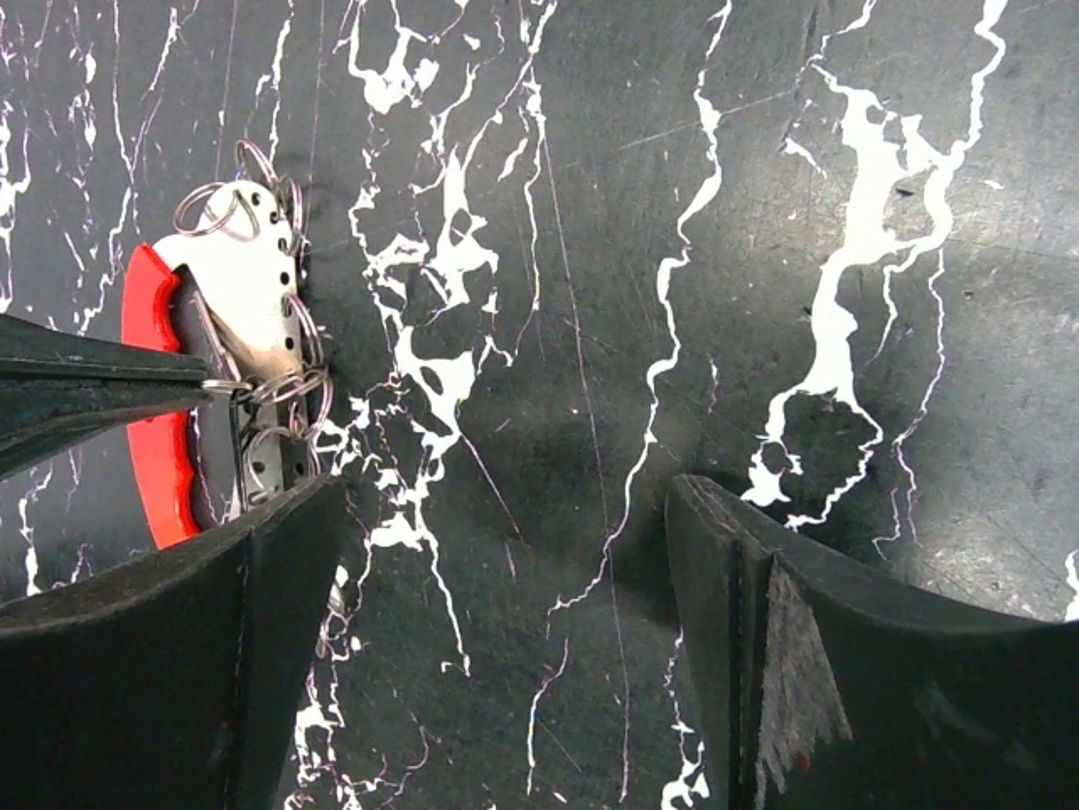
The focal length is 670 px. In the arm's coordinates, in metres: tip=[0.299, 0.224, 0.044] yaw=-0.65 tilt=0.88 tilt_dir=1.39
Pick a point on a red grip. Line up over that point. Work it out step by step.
Red grip: at (159, 439)
Spot straight below the gripper: (558, 463)
Error right in the picture: about -0.154 m
Error up in the picture: about -0.005 m, ignoring height (the point only appears above the landing spot because of the viewpoint)
Picture right, in the arm's axes = (cos(yaw), sin(yaw)) = (cos(-0.65), sin(-0.65)) = (0.796, -0.605)
Picture up, in the arm's axes = (-sin(yaw), cos(yaw)) = (0.605, 0.796)
Move = error right * picture right + error up * picture up = -0.154 * (0.796, -0.605) + (-0.005) * (0.605, 0.796) = (-0.126, 0.089) m
Goal = tip + move = (0.299, 0.224) + (-0.126, 0.089) = (0.173, 0.313) m
Length of the move = sqrt((-0.126)^2 + 0.089^2) = 0.154 m
Lined up before the move (within 0.02 m)? 0.154 >= 0.02, so no
